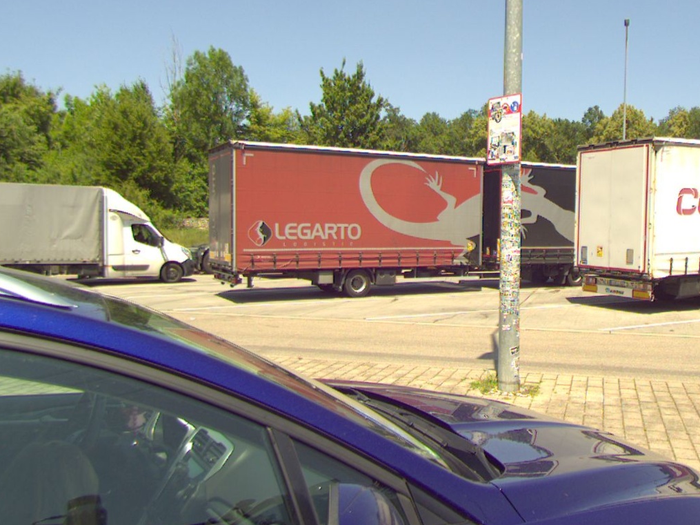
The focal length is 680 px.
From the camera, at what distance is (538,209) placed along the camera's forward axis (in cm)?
2181

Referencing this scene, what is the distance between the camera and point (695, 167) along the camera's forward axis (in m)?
15.8

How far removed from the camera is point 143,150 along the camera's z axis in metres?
37.8

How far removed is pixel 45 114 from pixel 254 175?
114ft

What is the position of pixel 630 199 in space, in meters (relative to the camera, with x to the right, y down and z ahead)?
(6.69, -1.44, 15.58)

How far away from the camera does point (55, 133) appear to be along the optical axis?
45269 millimetres

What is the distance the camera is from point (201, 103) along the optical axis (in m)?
43.3

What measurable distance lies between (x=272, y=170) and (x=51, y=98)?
35555 millimetres

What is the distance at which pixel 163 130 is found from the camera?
153 ft

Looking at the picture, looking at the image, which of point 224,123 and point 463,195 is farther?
point 224,123

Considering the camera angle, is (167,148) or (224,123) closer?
(224,123)

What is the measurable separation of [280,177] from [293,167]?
46 centimetres

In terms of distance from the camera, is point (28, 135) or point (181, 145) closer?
point (28, 135)

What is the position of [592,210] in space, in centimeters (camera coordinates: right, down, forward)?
(620, -128, 1677)

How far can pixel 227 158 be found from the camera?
17.5 metres

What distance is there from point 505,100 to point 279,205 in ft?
40.5

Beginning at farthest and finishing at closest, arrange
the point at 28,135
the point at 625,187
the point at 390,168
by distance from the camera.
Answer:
the point at 28,135
the point at 390,168
the point at 625,187

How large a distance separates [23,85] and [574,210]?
4263 cm

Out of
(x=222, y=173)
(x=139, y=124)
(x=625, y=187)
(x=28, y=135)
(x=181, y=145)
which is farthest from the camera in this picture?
(x=181, y=145)

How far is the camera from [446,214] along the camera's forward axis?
20.4m

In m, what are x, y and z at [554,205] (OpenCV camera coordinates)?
(6.86, -1.84, 22.08)

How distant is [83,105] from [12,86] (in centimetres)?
579

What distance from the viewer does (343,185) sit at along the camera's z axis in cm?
1894
